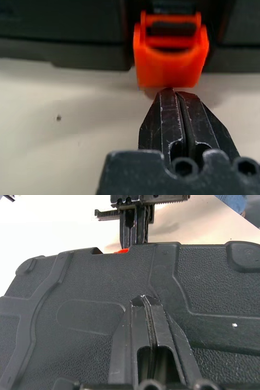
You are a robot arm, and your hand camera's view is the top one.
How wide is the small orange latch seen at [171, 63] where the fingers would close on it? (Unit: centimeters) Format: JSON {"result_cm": 2.5}
